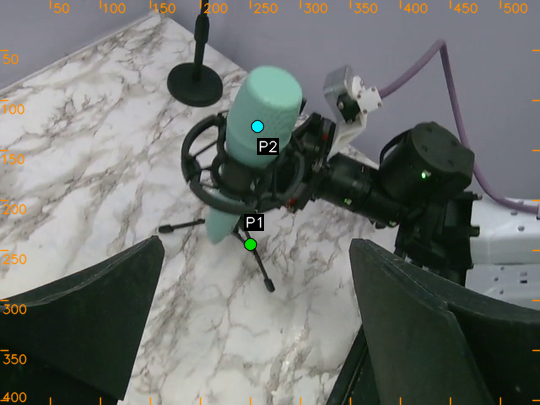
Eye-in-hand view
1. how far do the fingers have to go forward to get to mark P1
0.203 m
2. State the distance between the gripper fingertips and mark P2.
0.090 m
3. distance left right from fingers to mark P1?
0.026 m left
